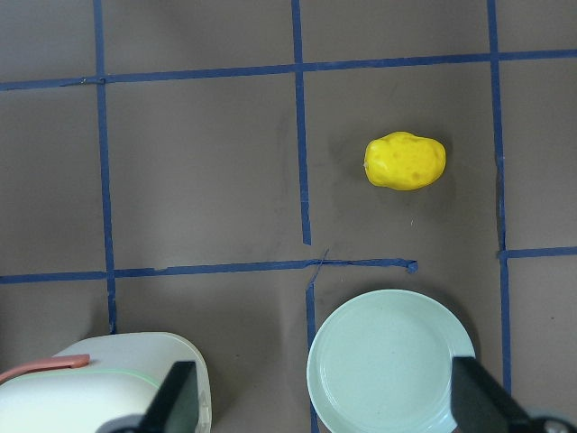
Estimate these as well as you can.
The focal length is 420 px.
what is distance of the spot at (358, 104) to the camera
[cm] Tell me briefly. Roughly 50.5 cm.
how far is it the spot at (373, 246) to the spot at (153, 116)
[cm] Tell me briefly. About 31.3 cm, straight-line.
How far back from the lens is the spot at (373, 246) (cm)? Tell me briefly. That's 51.1 cm.
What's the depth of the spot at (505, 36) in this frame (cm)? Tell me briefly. The spot at (505, 36) sits about 50.0 cm away.
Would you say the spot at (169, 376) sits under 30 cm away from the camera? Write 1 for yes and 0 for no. 1
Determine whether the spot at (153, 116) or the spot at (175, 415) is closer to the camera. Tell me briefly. It looks like the spot at (175, 415) is nearer.
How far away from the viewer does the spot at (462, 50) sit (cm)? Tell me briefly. Its depth is about 50.2 cm.
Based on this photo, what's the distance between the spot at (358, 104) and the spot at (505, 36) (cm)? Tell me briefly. Roughly 19.5 cm in a straight line.
